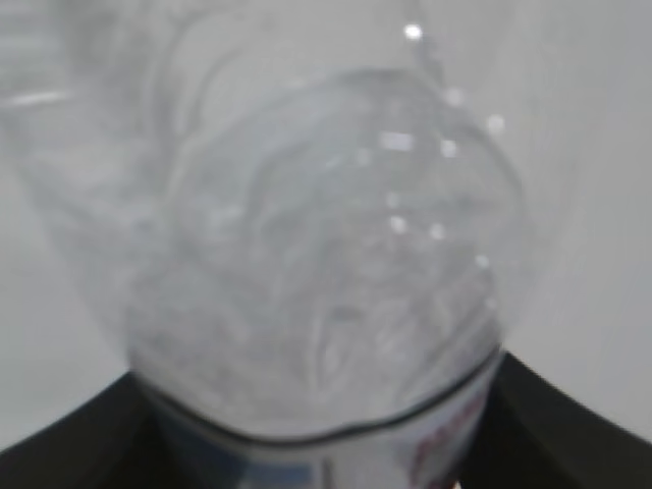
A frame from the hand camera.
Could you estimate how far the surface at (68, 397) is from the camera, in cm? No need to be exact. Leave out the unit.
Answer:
28
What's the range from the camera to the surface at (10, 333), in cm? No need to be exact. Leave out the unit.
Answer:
27
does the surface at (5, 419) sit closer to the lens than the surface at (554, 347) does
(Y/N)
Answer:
Y
